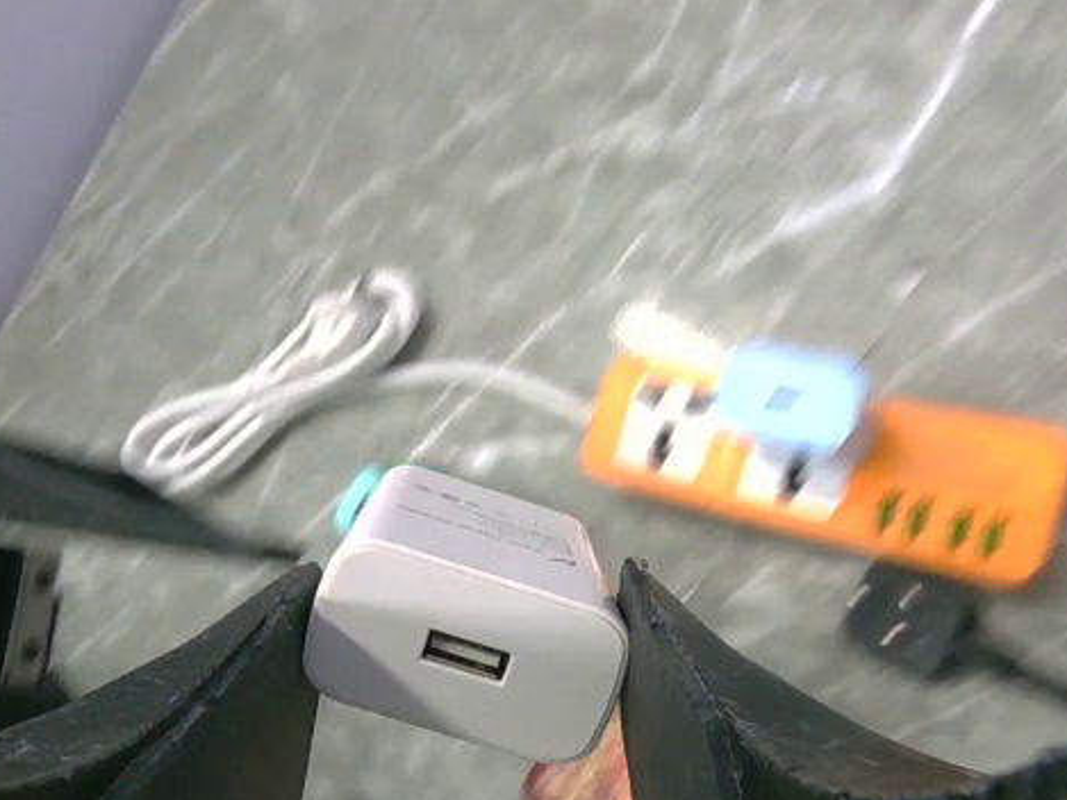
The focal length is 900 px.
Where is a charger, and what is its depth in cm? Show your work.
Pixel: (465, 619)
Endpoints: (329, 568), (624, 660)
Size in pixels = sqrt((624 - 329)^2 + (660 - 568)^2) = 309 px
Physical size ≈ 4.4 cm
Distance from the camera = focal length * physical size / size in pixels = 900 * 4.4 / 309 = 12.8 cm
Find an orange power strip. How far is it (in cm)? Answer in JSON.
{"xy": [954, 494], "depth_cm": 28.0}
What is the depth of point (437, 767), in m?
0.39
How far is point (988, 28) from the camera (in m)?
0.33
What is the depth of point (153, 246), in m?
0.56
